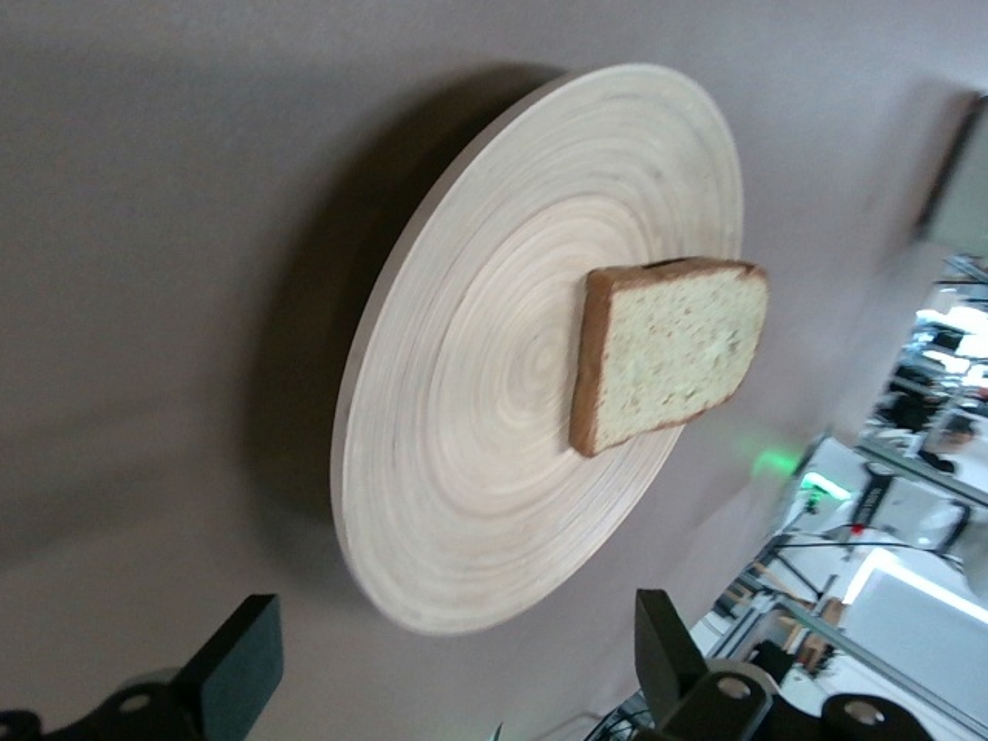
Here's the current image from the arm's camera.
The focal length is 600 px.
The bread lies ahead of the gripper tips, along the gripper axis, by 0.197 m.
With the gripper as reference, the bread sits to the right.
